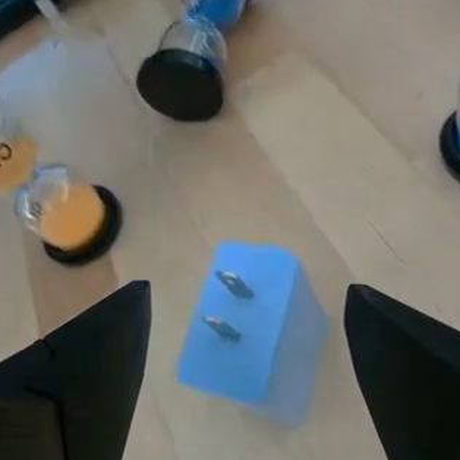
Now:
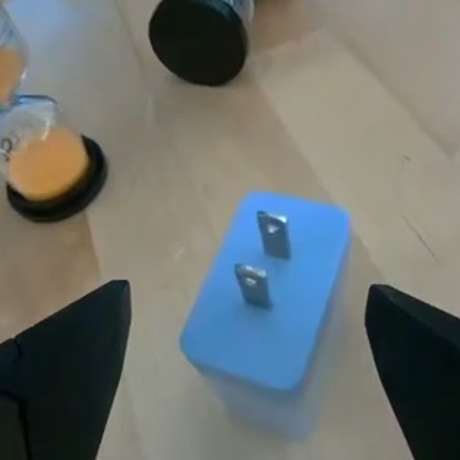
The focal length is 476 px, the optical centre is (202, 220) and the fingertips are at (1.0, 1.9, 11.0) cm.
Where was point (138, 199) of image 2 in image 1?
[149, 236]
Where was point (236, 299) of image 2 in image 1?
[212, 335]
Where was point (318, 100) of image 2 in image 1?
[293, 122]
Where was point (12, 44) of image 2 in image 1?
[24, 138]
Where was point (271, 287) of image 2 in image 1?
[238, 323]
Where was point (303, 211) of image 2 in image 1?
[255, 262]
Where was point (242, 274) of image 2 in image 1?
[208, 322]
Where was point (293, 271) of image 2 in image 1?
[254, 307]
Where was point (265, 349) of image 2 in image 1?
[236, 371]
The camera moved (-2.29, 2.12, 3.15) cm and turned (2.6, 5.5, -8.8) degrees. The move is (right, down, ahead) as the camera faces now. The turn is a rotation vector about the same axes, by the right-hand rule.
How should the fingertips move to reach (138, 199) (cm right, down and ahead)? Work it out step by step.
In image 1: (149, 236)
Lens distortion: small
Corrected for the turn = (149, 236) rotated by (-2.6, -5.5, 8.8) degrees = (99, 246)
Shift in y = 246 - 199 = 47 px
Pixels from centre = 246 - 220 = 26 px
Depth = (focal length · move down - pixels from centre · move ahead) / shift = (476 · 2.12 - 26 · 3.15) / 47 = (1009.12 - 81.9) / 47 = 927.22 / 47 = 19.7 cm
Right of the camera = (x - centre x) · depth / focal length = (138 - 202) · 19.7 / 476 = -2.6 cm
Down from the camera = (y - centre y) · depth / focal length = (199 - 220) · 19.7 / 476 = -0.9 cm
From the fingertips = (right, down, depth) - fingertips = (-2.6, -0.9, 19.7) - (1.0, 1.9, 11.0) = (-3.6, -2.8, 8.7) cm
Between the fingers? no
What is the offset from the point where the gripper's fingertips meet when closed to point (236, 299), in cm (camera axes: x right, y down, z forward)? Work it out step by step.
In image 1: (212, 335)
Lens distortion: small
Corrected for the turn = (212, 335) rotated by (-2.6, -5.5, 8.8) degrees = (147, 355)
Shift in x = 147 - 236 = -89 px
Pixels from centre = 147 - 202 = -55 px
Depth = (focal length · move right - pixels from centre · move ahead) / shift = (476 · (-2.29) - (-55) · 3.15) / (-89) = (-1090.04 - (-173.25)) / (-89) = -916.79 / (-89) = 10.3 cm
Right of the camera = (x - centre x) · depth / focal length = (236 - 202) · 10.3 / 476 = 0.7 cm
Down from the camera = (y - centre y) · depth / focal length = (299 - 220) · 10.3 / 476 = 1.7 cm
From the fingertips = (right, down, depth) - fingertips = (0.7, 1.7, 10.3) - (1.0, 1.9, 11.0) = (-0.3, -0.2, -0.7) cm
Between the fingers? yes
